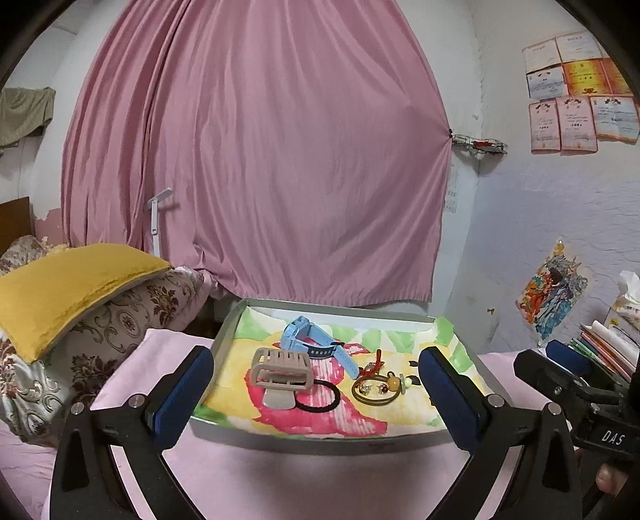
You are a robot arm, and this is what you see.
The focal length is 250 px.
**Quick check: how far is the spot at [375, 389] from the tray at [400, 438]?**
The distance from the spot at [375, 389] to the tray at [400, 438] is 0.098m.

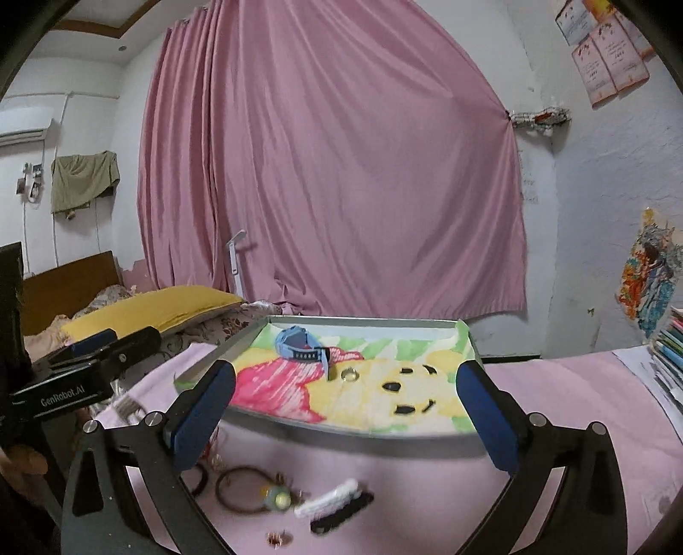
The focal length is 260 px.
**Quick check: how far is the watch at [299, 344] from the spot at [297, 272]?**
The distance from the watch at [299, 344] to the spot at [297, 272] is 1.034m.

